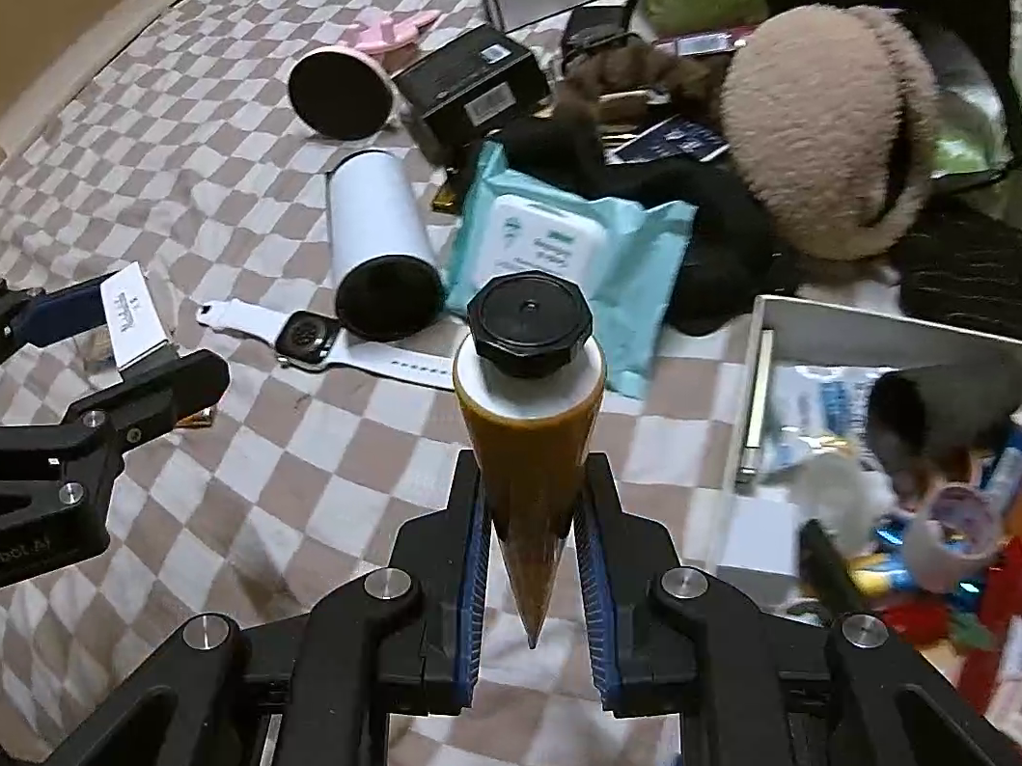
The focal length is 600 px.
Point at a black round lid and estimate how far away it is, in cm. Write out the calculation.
Pixel: (530, 322)
Edges: (476, 348), (582, 296)
Apparent size = sqrt((582 - 476)^2 + (348 - 296)^2) = 118 px
Real size ≈ 1.4 cm
Distance from the camera = focal length * real size / apparent size = 600 * 1.4 / 118 = 7.1 cm
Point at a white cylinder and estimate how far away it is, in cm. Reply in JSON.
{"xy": [385, 275], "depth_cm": 35.3}
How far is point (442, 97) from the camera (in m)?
0.423
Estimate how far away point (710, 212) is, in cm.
32.3
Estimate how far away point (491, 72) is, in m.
0.419
